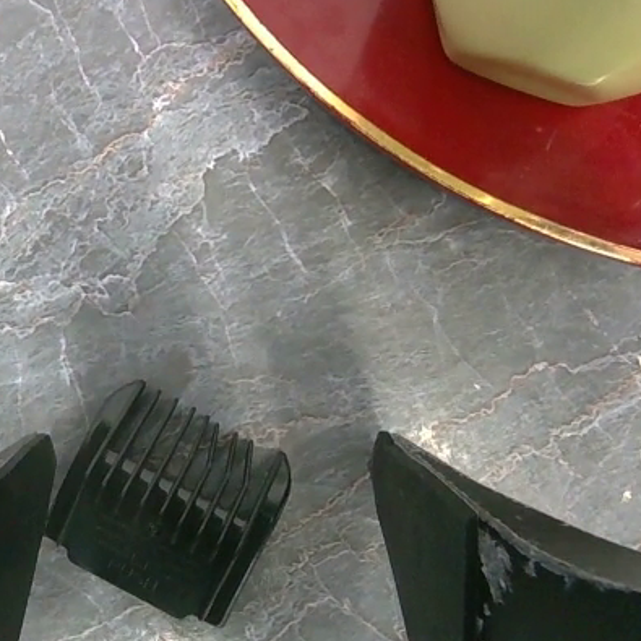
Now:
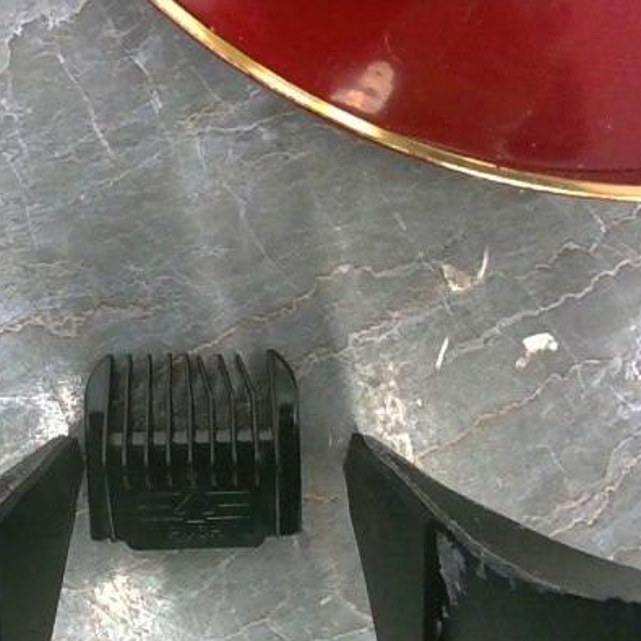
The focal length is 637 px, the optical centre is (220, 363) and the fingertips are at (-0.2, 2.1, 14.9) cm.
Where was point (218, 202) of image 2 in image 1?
[411, 310]
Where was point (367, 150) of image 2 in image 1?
[552, 250]
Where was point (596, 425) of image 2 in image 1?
out of view
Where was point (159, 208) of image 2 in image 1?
[354, 320]
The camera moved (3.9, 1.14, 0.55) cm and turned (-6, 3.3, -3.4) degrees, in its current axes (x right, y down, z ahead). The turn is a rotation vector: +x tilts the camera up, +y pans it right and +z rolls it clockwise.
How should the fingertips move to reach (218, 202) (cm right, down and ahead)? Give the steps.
Same point in image 1: (411, 310)
Lens distortion: small
With the camera's turn undone = (411, 310) rotated by (6, -3.3, 3.4) degrees = (379, 254)
Disparity in x = 379 - 218 = 161 px
Pixels from centre = 379 - 220 = 159 px
Depth = (focal length * move right - pixels from centre * move ahead) / disparity = (637 * 3.9 - 159 * 0.55) / 161 = (2484.3 - 87.45) / 161 = 2396.85 / 161 = 14.9 cm
Right of the camera = (x - centre x) * depth / focal length = (218 - 220) * 14.9 / 637 = 0.0 cm
Down from the camera = (y - centre y) * depth / focal length = (202 - 363) * 14.9 / 637 = -3.8 cm
Offset = (right, down, depth) - fingertips = (0.0, -3.8, 14.9) - (-0.2, 2.1, 14.9) = (0.2, -5.9, 0.0) cm
Between the fingers? no
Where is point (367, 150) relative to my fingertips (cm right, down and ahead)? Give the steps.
Same point in image 1: (552, 250)
Lens distortion: small
With the camera's turn undone = (552, 250) rotated by (6, -3.3, 3.4) degrees = (521, 203)
Disparity in x = 521 - 367 = 154 px
Pixels from centre = 521 - 220 = 301 px
Depth = (focal length * move right - pixels from centre * move ahead) / disparity = (637 * 3.9 - 301 * 0.55) / 154 = (2484.3 - 165.55) / 154 = 2318.75 / 154 = 15.1 cm
Right of the camera = (x - centre x) * depth / focal length = (367 - 220) * 15.1 / 637 = 3.5 cm
Down from the camera = (y - centre y) * depth / focal length = (150 - 363) * 15.1 / 637 = -5.0 cm
Offset = (right, down, depth) - fingertips = (3.5, -5.0, 15.1) - (-0.2, 2.1, 14.9) = (3.7, -7.1, 0.2) cm
Between the fingers? no
